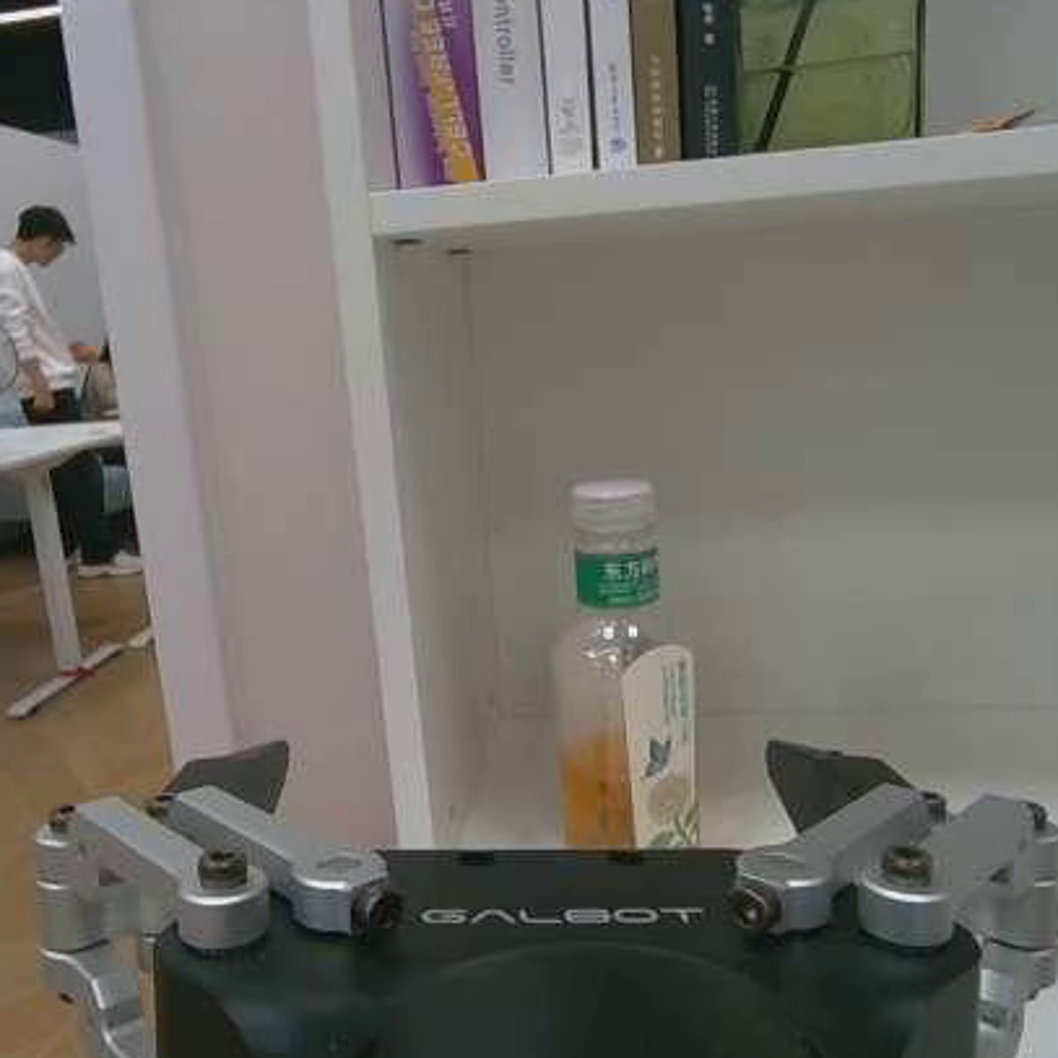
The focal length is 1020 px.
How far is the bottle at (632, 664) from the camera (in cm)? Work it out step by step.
True size: about 6.8 cm
Edge pixels: (552, 667), (690, 662)
Size in pixels = sqrt((690 - 552)^2 + (667 - 662)^2) = 138 px
Distance = focal length * true size / size in pixels = 1020 * 6.8 / 138 = 50.3 cm
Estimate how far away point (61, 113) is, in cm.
613.8
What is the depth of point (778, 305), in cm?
64.8
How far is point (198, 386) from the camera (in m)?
0.74
